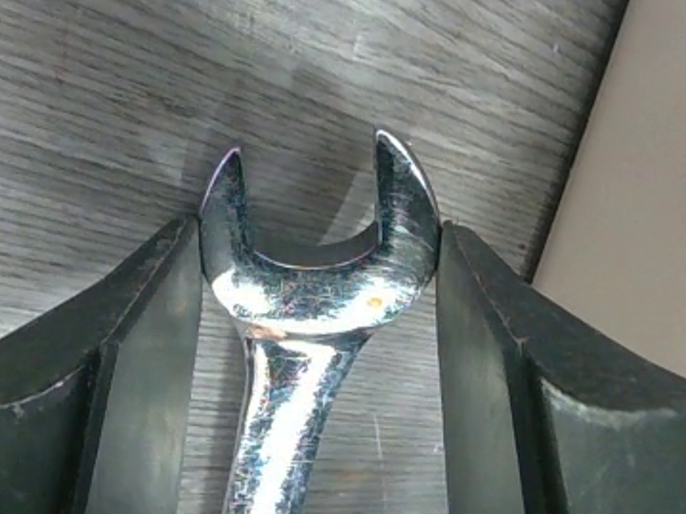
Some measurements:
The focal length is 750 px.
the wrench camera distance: 5.6in
